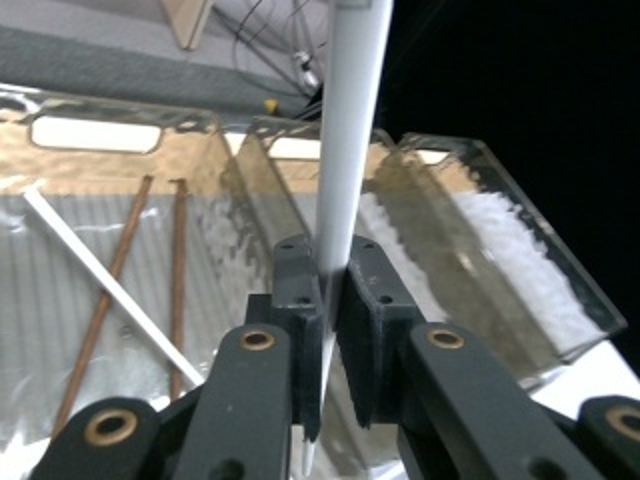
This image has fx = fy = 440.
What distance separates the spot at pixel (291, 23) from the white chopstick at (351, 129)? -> Approximately 198 cm.
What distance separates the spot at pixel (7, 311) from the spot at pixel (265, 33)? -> Approximately 183 cm.
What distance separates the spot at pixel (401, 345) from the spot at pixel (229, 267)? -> Approximately 24 cm.
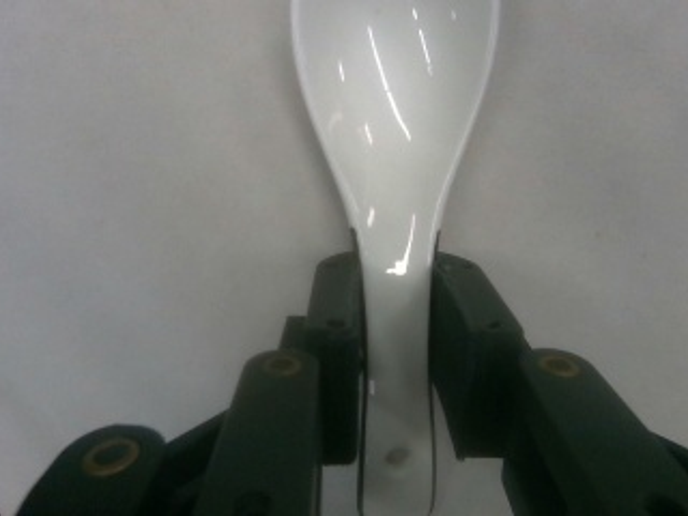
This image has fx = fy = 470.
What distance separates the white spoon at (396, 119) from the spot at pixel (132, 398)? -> Approximately 9 cm.
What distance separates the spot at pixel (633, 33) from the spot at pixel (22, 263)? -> Approximately 16 cm.
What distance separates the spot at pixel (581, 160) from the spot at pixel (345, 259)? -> Approximately 6 cm.
